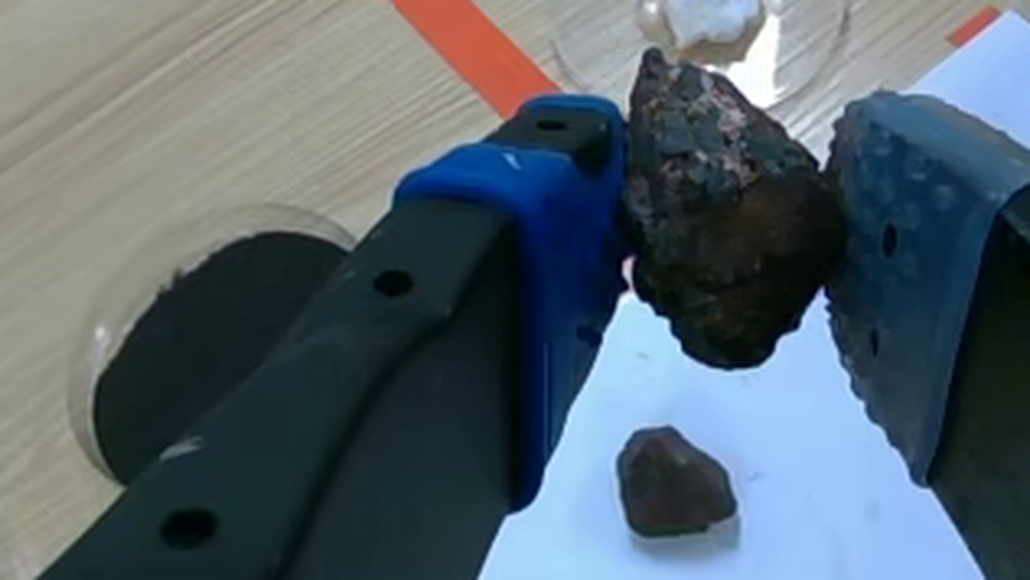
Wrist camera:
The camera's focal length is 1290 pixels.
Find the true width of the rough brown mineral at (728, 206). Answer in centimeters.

2.6cm

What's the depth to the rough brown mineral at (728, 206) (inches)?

5.4in

